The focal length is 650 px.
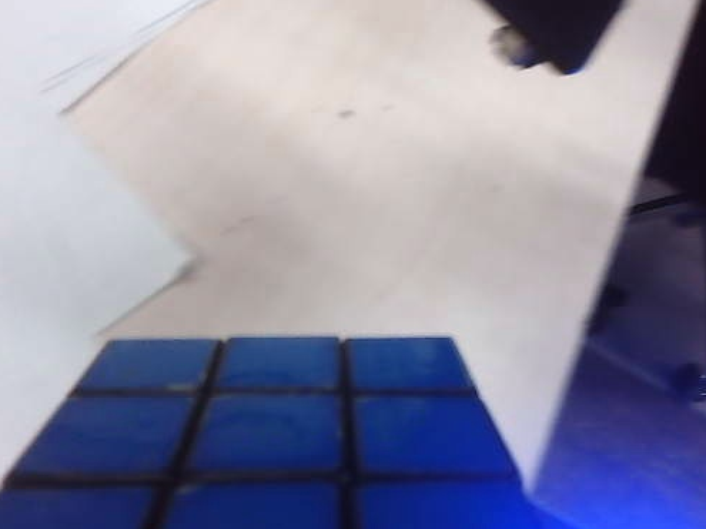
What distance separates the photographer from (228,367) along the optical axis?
0.321 feet

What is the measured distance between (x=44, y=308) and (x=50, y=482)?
0.675 feet

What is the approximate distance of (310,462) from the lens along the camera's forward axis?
7.6cm

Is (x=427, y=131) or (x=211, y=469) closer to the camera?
(x=211, y=469)

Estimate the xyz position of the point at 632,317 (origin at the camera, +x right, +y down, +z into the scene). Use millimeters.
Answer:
(529, 100, 1234)

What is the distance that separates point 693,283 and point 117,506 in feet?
4.624

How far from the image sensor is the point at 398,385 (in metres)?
0.094

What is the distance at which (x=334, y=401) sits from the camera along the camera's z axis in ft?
0.293

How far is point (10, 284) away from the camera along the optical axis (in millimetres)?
258

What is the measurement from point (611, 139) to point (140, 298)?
26.7 cm

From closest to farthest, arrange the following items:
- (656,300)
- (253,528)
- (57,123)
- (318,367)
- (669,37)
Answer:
1. (253,528)
2. (318,367)
3. (57,123)
4. (669,37)
5. (656,300)

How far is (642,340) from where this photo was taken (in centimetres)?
121.8

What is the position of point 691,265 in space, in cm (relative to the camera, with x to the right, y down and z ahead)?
(67.7, 0.3, 131.3)

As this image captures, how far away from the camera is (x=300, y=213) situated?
0.302 m

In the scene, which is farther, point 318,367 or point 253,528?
point 318,367

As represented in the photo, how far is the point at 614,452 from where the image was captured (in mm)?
1120

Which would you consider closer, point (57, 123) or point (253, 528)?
point (253, 528)

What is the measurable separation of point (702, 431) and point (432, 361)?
4.144 feet

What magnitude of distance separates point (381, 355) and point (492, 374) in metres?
0.200

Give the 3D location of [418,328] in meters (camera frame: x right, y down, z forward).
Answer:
(0.030, 0.029, 0.292)

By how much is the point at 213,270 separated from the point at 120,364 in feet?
0.607

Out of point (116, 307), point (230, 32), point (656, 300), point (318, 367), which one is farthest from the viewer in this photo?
point (656, 300)

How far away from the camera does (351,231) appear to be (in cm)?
30.5
